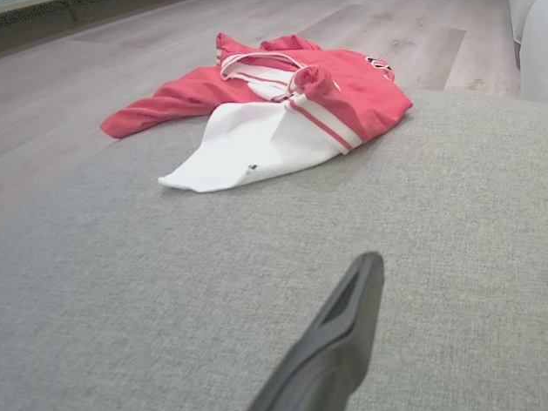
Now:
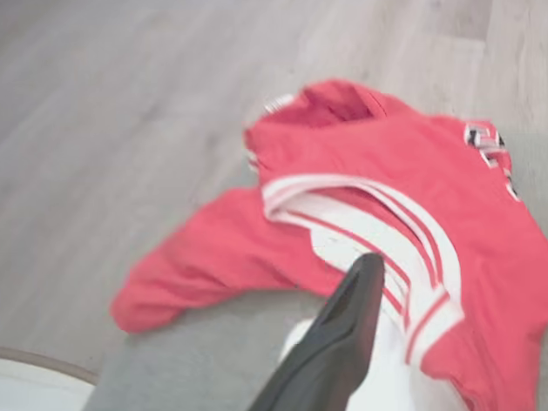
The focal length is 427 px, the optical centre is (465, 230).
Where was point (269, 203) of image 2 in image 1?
[224, 68]
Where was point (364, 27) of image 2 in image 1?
hidden
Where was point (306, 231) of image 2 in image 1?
[247, 82]
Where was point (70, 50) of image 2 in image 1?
[75, 103]
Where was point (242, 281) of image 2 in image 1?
[198, 96]
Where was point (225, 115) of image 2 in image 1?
hidden
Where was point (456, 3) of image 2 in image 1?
hidden
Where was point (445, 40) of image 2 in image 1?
hidden
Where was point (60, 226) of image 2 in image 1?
hidden
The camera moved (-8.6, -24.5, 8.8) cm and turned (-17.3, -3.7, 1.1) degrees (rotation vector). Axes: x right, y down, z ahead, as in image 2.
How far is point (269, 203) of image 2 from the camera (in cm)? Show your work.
In image 1: (224, 68)
Lens distortion: small
Corrected for the turn = (224, 68) rotated by (17.3, 3.7, -1.1) degrees = (215, -89)
Disparity in y = -89 - 203 = -292 px
Pixels from centre = -89 - 230 = -319 px
Depth = (focal length × move down - pixels from centre × move ahead) / disparity = (427 × (-24.5) - (-319) × 8.8) / (-292) = (-10461.5 - (-2807.2)) / (-292) = -7654.3 / (-292) = 26.2 cm
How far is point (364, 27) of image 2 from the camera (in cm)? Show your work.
In image 1: hidden, so can't triangulate
Estimated depth ≈ 109.6 cm
